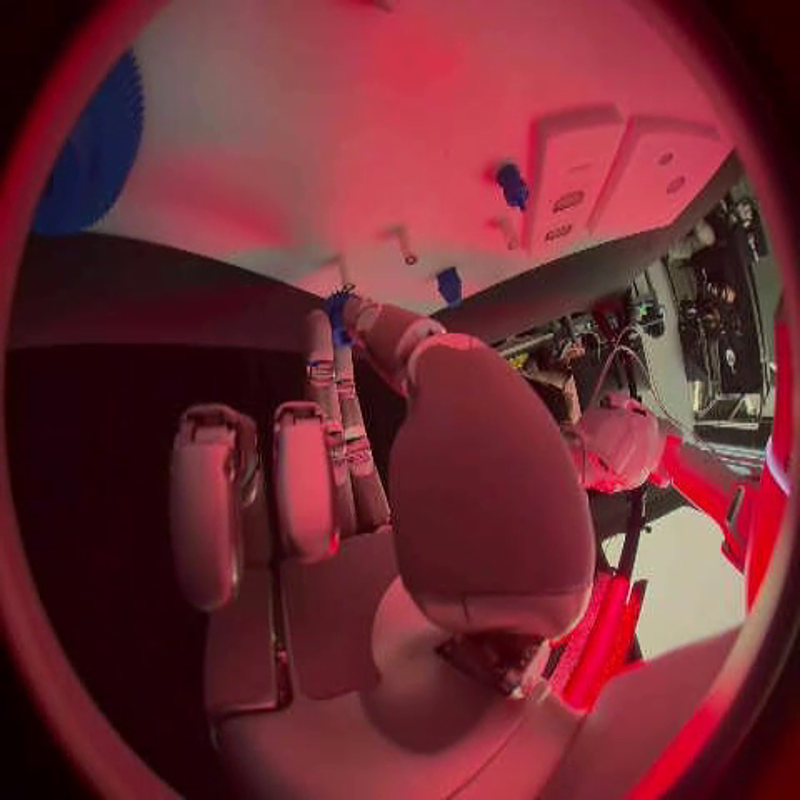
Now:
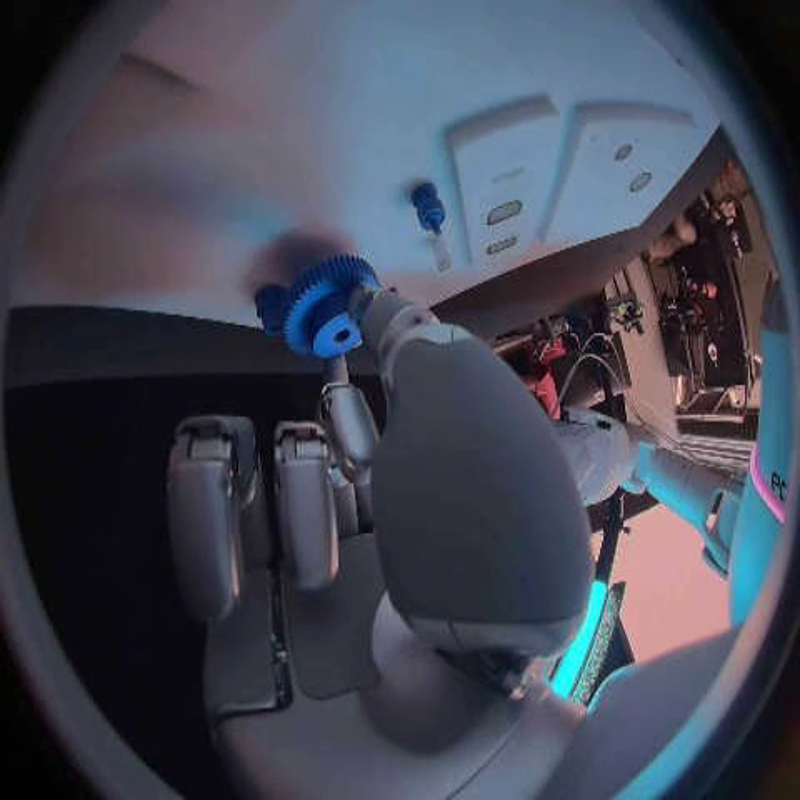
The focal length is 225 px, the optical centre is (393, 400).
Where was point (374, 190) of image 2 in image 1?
[473, 163]
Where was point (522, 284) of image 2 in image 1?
[564, 274]
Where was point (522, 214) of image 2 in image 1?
[581, 204]
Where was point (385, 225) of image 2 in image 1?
[471, 199]
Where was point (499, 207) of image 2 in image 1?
[566, 195]
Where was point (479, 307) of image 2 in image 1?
[522, 296]
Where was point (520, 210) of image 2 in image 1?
[581, 200]
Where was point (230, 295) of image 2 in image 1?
[309, 249]
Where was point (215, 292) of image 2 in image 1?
[295, 242]
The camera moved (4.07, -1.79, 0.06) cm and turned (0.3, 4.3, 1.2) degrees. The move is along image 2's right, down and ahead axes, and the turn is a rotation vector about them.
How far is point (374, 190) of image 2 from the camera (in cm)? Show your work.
In image 1: (473, 163)
Lens distortion: too large to triangulate
Depth ≈ 8.7 cm
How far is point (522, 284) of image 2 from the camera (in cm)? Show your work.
In image 1: (564, 274)
Lens distortion: too large to triangulate
Depth ≈ 24.8 cm
